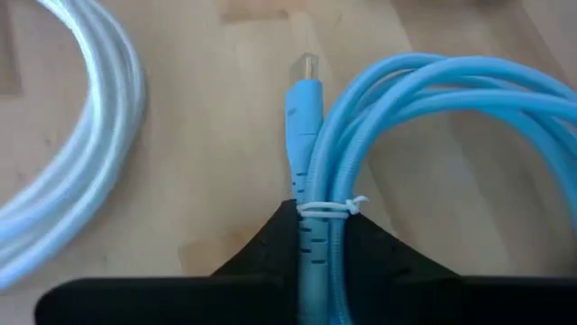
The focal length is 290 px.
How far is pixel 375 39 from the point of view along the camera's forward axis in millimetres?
158

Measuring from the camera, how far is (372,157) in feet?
0.458

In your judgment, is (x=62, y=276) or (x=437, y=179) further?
(x=437, y=179)

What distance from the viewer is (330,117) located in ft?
0.335

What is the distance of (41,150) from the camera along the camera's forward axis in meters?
0.119

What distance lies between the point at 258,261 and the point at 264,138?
0.254 feet

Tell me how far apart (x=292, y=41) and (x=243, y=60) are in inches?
1.09

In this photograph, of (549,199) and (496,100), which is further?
(549,199)

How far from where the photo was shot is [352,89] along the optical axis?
105mm

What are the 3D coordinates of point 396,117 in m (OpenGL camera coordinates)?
(0.038, 0.017, -0.107)

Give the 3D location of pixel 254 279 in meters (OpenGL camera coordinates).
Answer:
(-0.005, -0.014, -0.037)

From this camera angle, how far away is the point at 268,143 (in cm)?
13.4

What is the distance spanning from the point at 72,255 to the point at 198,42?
0.107 metres

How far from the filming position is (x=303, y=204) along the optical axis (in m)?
0.094

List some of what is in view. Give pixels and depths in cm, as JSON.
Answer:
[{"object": "plug", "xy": [302, 100], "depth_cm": 10.8}]

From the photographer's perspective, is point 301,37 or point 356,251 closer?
point 356,251

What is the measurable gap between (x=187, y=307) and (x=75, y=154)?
0.333ft

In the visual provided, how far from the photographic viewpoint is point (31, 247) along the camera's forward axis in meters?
0.097
